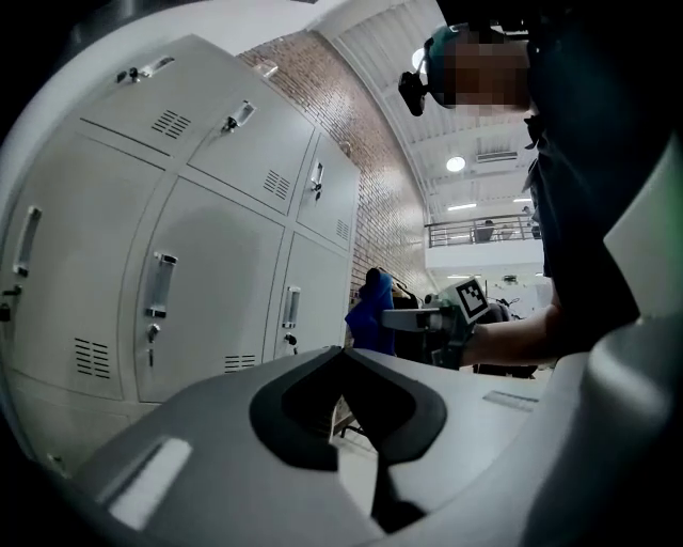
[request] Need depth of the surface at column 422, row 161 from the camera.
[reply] 3893 mm.
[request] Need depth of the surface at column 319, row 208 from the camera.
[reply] 504 mm.
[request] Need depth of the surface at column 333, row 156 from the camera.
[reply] 574 mm.
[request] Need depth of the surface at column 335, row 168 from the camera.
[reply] 583 mm.
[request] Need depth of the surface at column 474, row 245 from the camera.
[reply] 3688 mm.
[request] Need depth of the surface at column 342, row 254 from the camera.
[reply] 589 mm.
